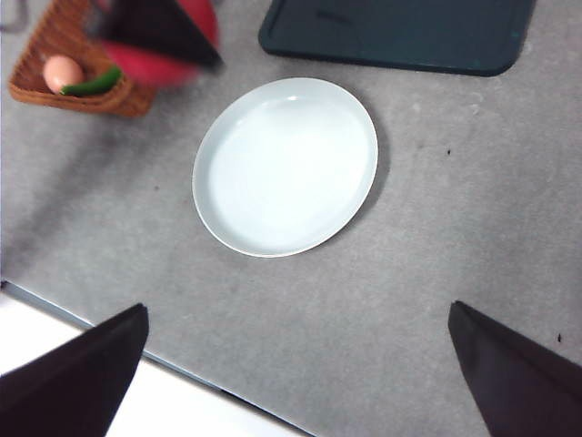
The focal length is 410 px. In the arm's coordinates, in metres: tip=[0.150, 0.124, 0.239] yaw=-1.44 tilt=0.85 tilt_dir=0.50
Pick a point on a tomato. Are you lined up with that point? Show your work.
Tomato: pixel (150, 64)
Spot straight below the gripper: (407, 365)
Error right in the picture ~ -0.123 m
Error up in the picture ~ 0.177 m
Picture right, in the arm's axes = (cos(yaw), sin(yaw)) = (cos(-1.44), sin(-1.44)) = (0.130, -0.991)
Picture up, in the arm's axes = (-sin(yaw), cos(yaw)) = (0.991, 0.130)
Move = error right * picture right + error up * picture up = -0.123 * (0.130, -0.991) + 0.177 * (0.991, 0.130) = (0.159, 0.145) m
Goal = tip + move = (0.150, 0.124) + (0.159, 0.145) = (0.309, 0.269) m
Distance to move = sqrt(0.159**2 + 0.145**2) = 0.215 m
Lined up (within 0.02 m)? 0.215 >= 0.02, so no
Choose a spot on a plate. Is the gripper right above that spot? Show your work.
Plate: pixel (286, 166)
Spot straight below the gripper: (407, 365)
Error right in the picture ~ -0.096 m
Error up in the picture ~ 0.184 m
Picture right, in the arm's axes = (cos(yaw), sin(yaw)) = (cos(-1.44), sin(-1.44)) = (0.130, -0.991)
Picture up, in the arm's axes = (-sin(yaw), cos(yaw)) = (0.991, 0.130)
Move = error right * picture right + error up * picture up = -0.096 * (0.130, -0.991) + 0.184 * (0.991, 0.130) = (0.170, 0.119) m
Goal = tip + move = (0.150, 0.124) + (0.170, 0.119) = (0.320, 0.243) m
Distance to move = sqrt(0.170**2 + 0.119**2) = 0.208 m
Lined up (within 0.02 m)? 0.208 >= 0.02, so no
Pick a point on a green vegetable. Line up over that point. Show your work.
Green vegetable: pixel (92, 84)
Spot straight below the gripper: (407, 365)
Error right in the picture ~ -0.308 m
Error up in the picture ~ 0.297 m
Picture right, in the arm's axes = (cos(yaw), sin(yaw)) = (cos(-1.44), sin(-1.44)) = (0.130, -0.991)
Picture up, in the arm's axes = (-sin(yaw), cos(yaw)) = (0.991, 0.130)
Move = error right * picture right + error up * picture up = -0.308 * (0.130, -0.991) + 0.297 * (0.991, 0.130) = (0.254, 0.344) m
Goal = tip + move = (0.150, 0.124) + (0.254, 0.344) = (0.404, 0.468) m
Distance to move = sqrt(0.254**2 + 0.344**2) = 0.428 m
Lined up already (within 0.02 m)? 0.428 >= 0.02, so no
